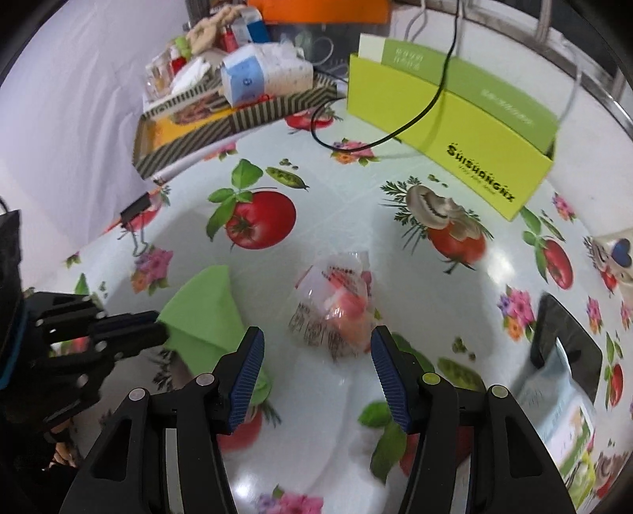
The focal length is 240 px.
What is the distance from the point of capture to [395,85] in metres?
0.209

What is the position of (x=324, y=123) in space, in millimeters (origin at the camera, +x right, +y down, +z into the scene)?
(11, -198, 288)

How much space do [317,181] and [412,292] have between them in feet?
0.463

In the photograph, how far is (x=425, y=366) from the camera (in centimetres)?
15.3

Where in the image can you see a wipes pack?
(562,392)

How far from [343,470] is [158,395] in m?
0.131

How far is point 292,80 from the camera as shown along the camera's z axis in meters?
0.303

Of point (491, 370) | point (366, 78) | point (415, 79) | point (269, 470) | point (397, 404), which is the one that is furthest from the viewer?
point (366, 78)

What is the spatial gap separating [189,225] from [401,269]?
0.667 ft

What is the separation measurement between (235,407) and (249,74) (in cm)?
40.1

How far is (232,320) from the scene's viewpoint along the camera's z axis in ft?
0.509

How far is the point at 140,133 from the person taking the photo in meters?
0.297

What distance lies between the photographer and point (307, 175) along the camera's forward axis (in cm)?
23.9

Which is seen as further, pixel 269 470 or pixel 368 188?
pixel 368 188

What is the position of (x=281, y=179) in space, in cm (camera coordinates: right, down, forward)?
(-3.5, -9.2, 23.8)

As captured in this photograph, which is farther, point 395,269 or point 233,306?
point 395,269

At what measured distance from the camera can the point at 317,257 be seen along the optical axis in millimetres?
195

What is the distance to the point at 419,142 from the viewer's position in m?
0.247
